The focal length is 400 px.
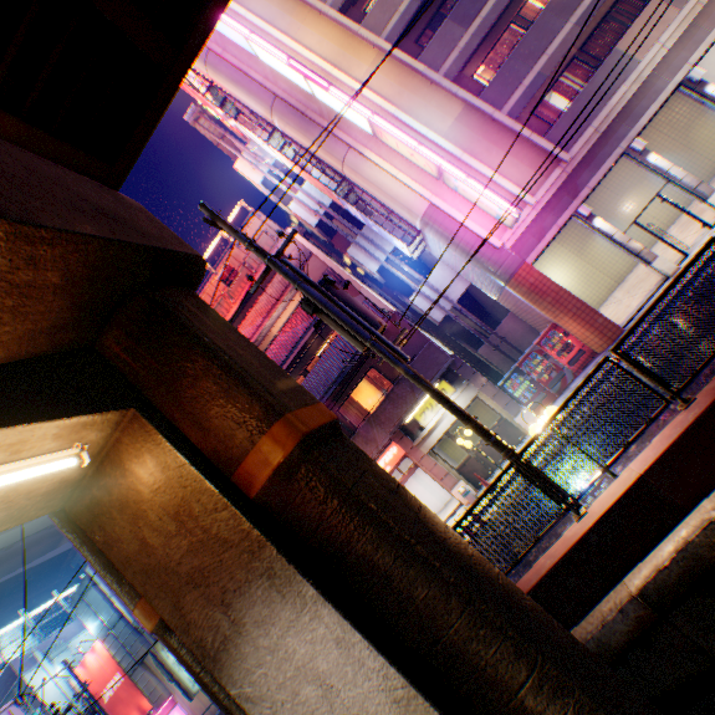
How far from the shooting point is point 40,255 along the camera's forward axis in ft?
10.7

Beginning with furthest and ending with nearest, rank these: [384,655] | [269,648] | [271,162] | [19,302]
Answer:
[271,162], [269,648], [384,655], [19,302]

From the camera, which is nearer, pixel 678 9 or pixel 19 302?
pixel 19 302

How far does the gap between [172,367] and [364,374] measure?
13679mm

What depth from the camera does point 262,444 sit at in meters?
4.35

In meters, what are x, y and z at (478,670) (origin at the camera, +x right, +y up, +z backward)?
(1.16, -3.02, -3.82)

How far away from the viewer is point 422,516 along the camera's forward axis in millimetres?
4823

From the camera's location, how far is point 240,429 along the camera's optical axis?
4.42m

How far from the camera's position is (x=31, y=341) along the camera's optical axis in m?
3.85

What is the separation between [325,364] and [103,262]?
13.9m

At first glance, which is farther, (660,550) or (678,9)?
(678,9)

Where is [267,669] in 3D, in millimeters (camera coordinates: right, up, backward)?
(-891, -3113, -3968)

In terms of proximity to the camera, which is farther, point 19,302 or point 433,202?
point 433,202

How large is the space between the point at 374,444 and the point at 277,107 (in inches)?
629

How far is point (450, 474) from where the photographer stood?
16587 mm

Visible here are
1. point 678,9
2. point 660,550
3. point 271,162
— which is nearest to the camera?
point 660,550

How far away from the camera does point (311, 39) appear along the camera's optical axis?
18057 millimetres

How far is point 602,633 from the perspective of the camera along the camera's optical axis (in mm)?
5435

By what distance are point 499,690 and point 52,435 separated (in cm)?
481

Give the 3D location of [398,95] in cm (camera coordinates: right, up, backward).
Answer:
(176, 1122, -1704)

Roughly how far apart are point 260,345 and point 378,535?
2061 cm

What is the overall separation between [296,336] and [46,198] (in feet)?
53.4

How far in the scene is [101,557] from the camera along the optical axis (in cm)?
492
